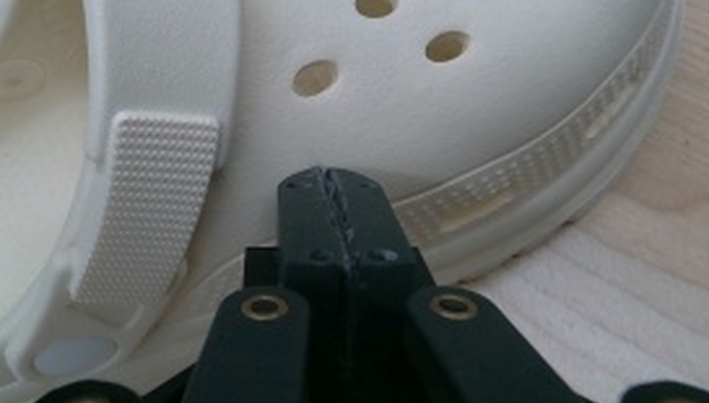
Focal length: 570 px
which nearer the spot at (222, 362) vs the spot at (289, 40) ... the spot at (222, 362)
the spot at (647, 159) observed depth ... 6.4 inches
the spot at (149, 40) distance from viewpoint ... 3.0 inches
